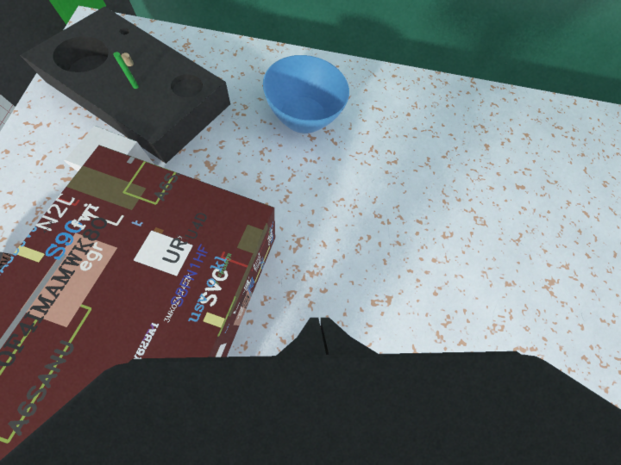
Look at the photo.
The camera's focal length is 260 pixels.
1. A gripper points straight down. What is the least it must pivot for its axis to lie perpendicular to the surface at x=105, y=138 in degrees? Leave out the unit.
0
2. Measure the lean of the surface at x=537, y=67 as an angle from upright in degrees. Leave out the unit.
0
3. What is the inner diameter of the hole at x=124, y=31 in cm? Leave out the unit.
1
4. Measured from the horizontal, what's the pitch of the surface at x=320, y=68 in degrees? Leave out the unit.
73
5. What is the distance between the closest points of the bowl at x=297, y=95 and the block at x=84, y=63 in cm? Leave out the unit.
4
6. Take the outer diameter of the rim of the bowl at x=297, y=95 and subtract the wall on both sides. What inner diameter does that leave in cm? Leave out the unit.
9
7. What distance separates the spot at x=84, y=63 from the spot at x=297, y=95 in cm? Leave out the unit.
25
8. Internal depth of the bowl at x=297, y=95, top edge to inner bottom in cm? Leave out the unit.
4
